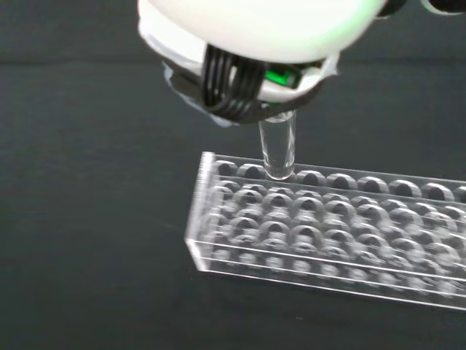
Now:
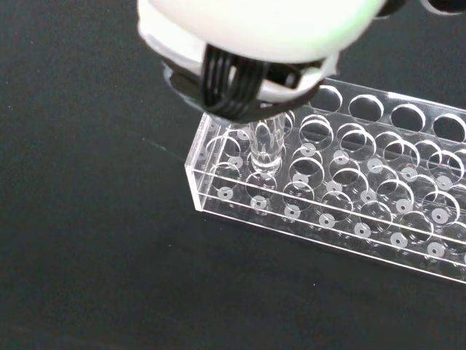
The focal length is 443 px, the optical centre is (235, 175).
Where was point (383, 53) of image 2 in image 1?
[329, 131]
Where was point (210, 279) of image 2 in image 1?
[217, 324]
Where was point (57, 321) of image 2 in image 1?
out of view
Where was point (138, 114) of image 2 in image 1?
[148, 202]
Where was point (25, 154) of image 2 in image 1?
[65, 245]
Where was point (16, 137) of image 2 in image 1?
[57, 232]
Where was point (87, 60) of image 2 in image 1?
[105, 165]
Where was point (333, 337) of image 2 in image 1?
out of view
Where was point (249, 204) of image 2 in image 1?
[240, 261]
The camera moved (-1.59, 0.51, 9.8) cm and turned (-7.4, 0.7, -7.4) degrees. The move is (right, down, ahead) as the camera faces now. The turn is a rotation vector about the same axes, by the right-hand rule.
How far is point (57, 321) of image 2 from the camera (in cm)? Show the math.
Same point in image 1: out of view, so can't triangulate
Depth ~ 28.1 cm
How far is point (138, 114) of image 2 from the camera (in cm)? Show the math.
Same point in image 1: (148, 202)
Lens distortion: small
Without the rotation = (148, 202) rotated by (7.4, -0.7, 7.4) degrees = (143, 133)
Shift in y = 133 - 114 = 19 px
Pixels from centre = 133 - 175 = -42 px
Depth = (focal length * move down - pixels from centre * move ahead) / shift = (443 * 0.51 - (-42) * 9.8) / 19 = (225.93 - (-411.6)) / 19 = 637.53 / 19 = 33.6 cm
